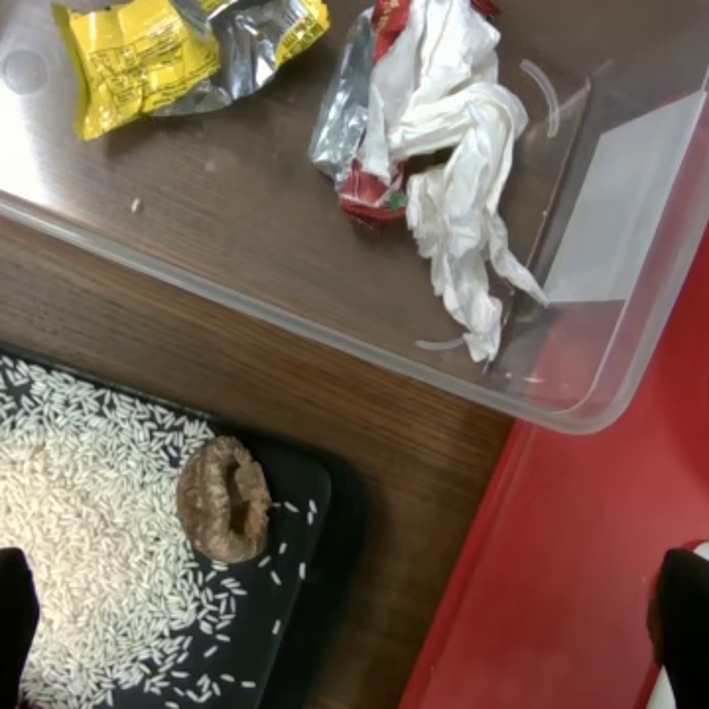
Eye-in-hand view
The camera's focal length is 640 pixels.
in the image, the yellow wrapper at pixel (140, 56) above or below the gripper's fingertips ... Above
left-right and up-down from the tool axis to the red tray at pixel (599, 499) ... Right by 12.1 centimetres, then down by 12.5 centimetres
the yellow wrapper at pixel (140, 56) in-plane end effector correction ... Left by 8.2 centimetres, then up by 6.9 centimetres
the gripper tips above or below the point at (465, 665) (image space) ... Above
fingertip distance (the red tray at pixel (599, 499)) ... 24.7 centimetres
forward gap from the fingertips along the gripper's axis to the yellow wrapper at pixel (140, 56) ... 20.7 centimetres
